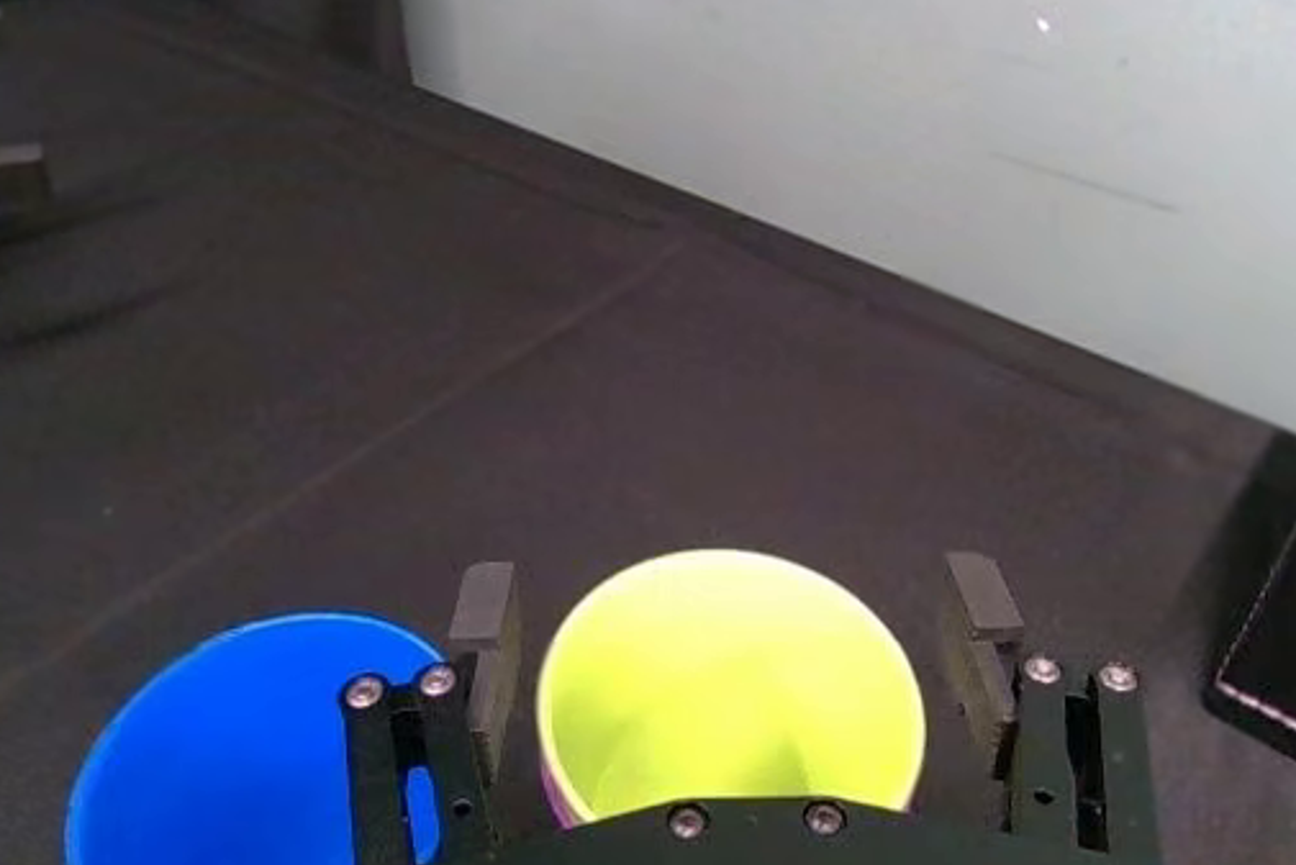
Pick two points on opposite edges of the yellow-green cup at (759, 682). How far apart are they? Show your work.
True size: about 6.6 cm
Edges: (538, 694), (914, 674)
Size in the image = sqrt((914 - 538)^2 + (694 - 674)^2) = 377 px
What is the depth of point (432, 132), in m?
0.57
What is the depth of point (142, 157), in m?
0.53
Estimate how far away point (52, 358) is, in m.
0.39
